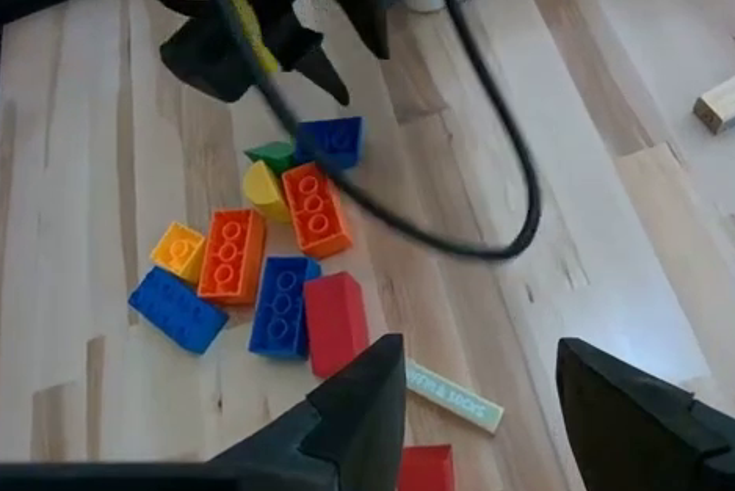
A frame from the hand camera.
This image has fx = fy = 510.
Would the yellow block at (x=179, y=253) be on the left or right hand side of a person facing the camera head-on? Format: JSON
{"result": "right"}
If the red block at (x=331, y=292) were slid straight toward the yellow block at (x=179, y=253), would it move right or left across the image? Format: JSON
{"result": "left"}
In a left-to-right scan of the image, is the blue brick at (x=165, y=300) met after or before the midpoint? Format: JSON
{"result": "before"}
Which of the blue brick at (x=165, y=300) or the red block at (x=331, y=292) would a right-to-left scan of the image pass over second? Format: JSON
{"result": "the blue brick"}
